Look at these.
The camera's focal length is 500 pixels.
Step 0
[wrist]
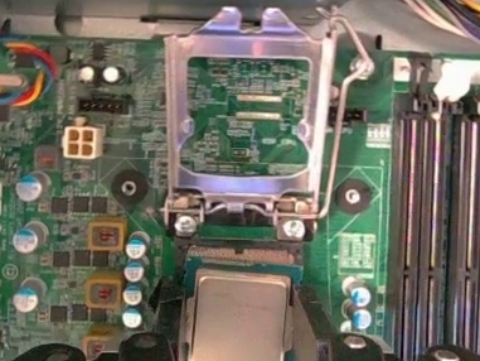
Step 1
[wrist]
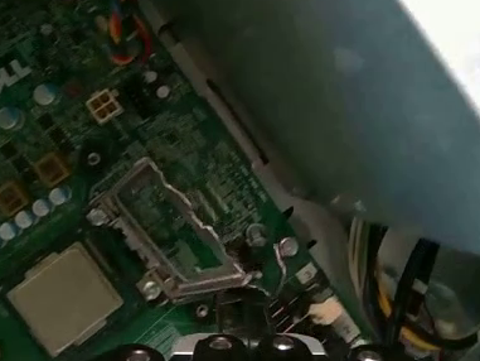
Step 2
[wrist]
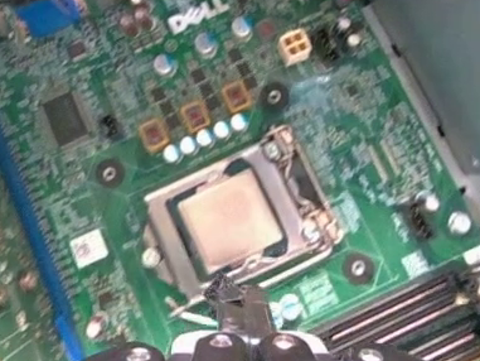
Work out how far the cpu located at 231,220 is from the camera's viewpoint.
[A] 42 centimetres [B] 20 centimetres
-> [B] 20 centimetres
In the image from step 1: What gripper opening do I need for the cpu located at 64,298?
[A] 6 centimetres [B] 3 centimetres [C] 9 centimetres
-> [B] 3 centimetres
